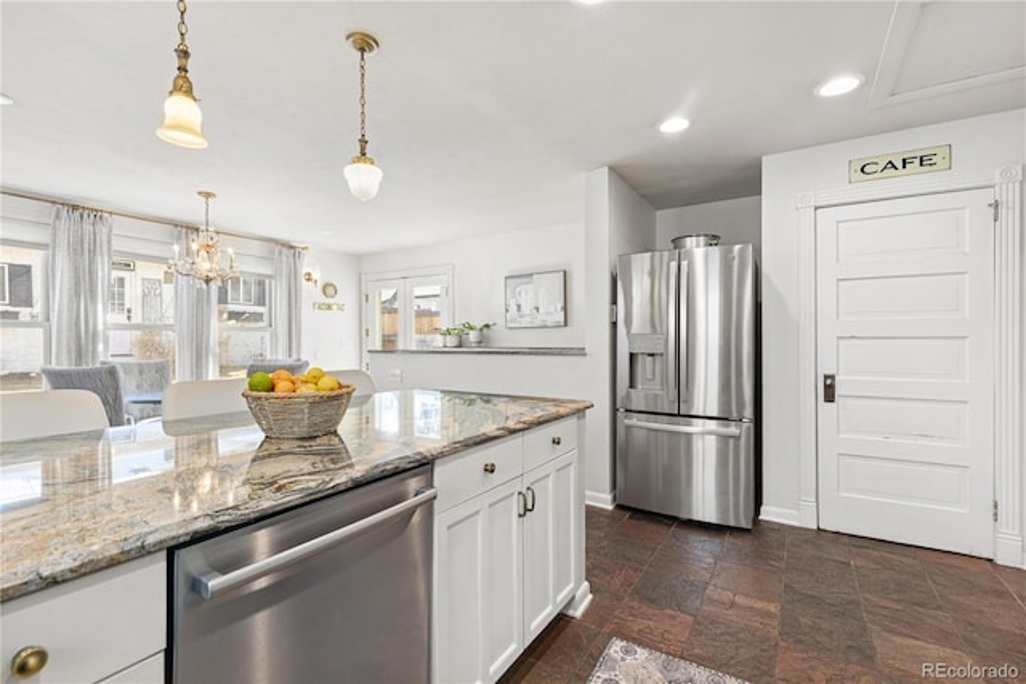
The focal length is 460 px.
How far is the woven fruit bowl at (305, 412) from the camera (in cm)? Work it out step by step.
Edges: (242, 396), (354, 391)
True span ≈ 30.8 cm
Span in pixels = √((354 − 242)² + (396 − 391)²) = 112 px
Depth = focal length × true span / span in pixels = 460 × 30.8 / 112 = 126.5 cm
